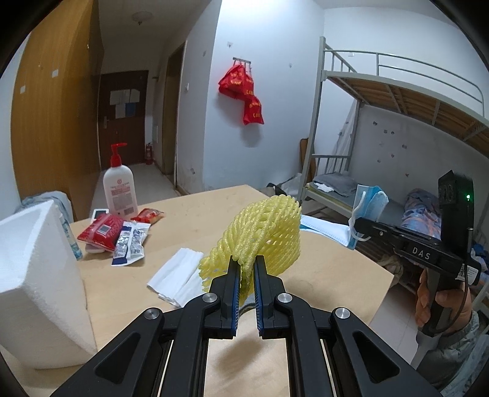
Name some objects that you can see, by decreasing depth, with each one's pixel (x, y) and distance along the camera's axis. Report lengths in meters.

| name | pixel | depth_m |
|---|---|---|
| red fire extinguisher | [149, 156] | 3.393 |
| red bag | [252, 111] | 1.588 |
| white tissue | [324, 187] | 1.559 |
| red bag | [236, 83] | 1.309 |
| red snack packet | [151, 216] | 0.415 |
| white pump bottle | [119, 185] | 0.367 |
| white blue snack packet | [129, 249] | 0.316 |
| red snack packet | [104, 232] | 0.299 |
| white tissue | [178, 281] | 0.283 |

